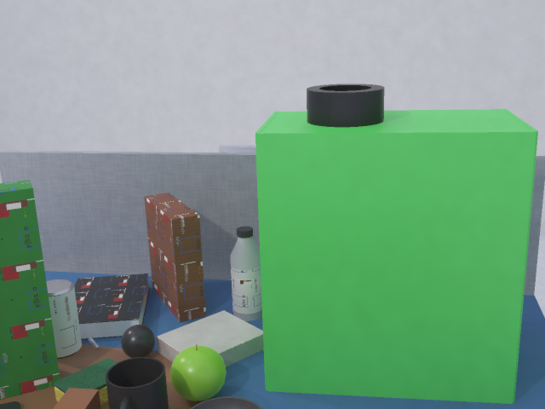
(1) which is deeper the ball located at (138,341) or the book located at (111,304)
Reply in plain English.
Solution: The book sits farther back.
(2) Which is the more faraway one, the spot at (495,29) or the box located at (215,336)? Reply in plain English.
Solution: Probably the spot at (495,29).
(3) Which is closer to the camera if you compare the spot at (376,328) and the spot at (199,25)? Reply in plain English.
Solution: It looks like the spot at (376,328) is nearer.
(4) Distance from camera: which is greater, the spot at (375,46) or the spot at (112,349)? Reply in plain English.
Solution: The spot at (375,46), it's more distant.
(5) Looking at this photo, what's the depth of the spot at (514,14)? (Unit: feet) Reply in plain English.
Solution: I'd estimate 12.4 ft.
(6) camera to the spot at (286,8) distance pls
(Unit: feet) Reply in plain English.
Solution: 13.1 ft from the camera.
